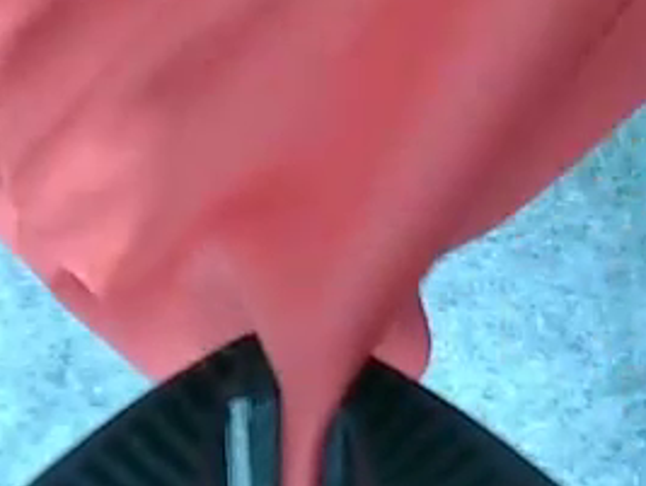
pixel 158,129-to-pixel 596,458 depth gap ... 0.049 metres
camera range to pixel 579,221 ... 0.202 metres
true distance pixel 596,458 to pixel 158,129 ... 0.115 metres
distance camera to pixel 593,269 ... 0.207 metres
deeper of pixel 562,223 and pixel 18,8 ... Pixel 562,223
pixel 1,465 depth (from camera) ... 0.228 metres
